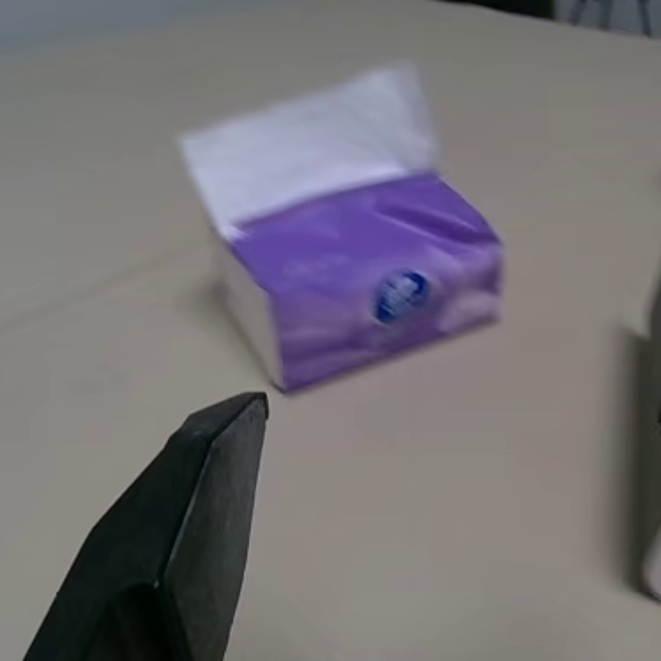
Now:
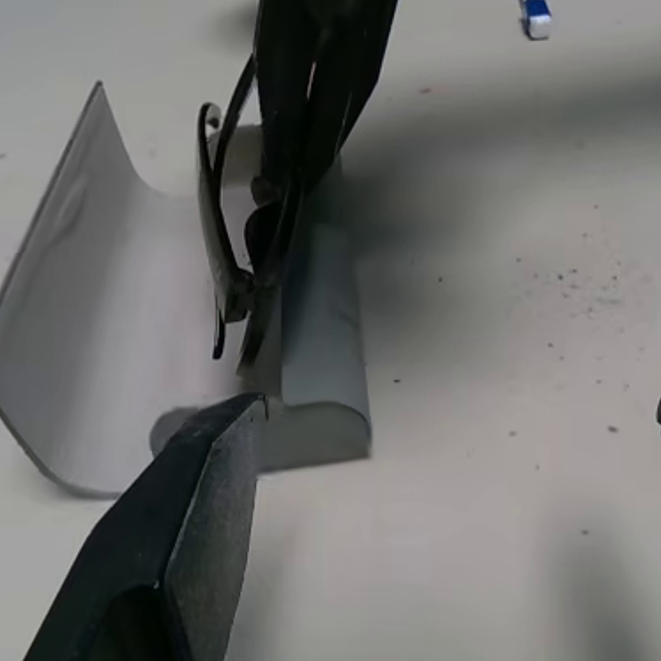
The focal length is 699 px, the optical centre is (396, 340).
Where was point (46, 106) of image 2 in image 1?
[528, 220]
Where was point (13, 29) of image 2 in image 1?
[482, 139]
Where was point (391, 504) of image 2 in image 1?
out of view
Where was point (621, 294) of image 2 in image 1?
out of view
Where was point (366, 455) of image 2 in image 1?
out of view
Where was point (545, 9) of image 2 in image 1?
out of view
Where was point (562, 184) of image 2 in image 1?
out of view
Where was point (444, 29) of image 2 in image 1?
out of view
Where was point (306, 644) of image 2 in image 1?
out of view
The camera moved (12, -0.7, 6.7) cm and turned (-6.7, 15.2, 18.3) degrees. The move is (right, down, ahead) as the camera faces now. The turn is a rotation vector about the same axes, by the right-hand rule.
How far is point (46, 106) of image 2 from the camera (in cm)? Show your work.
Same point in image 1: (528, 220)
Lens distortion: small
Corrected for the turn = (528, 220) rotated by (6.7, -15.2, -18.3) degrees = (286, 129)
Disparity in x = 286 − 46 = 240 px
Pixels from centre = 286 − 396 = -110 px
Depth = (focal length × move right − pixels from centre × move ahead) ÷ disparity = (699 × 12 − (-110) × 6.7) ÷ 240 = (8388 − (-737)) ÷ 240 = 9125 ÷ 240 = 38.0 cm
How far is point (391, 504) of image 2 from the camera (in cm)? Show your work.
Same point in image 1: out of view, so can't triangulate
Estimated depth ≈ 17.7 cm
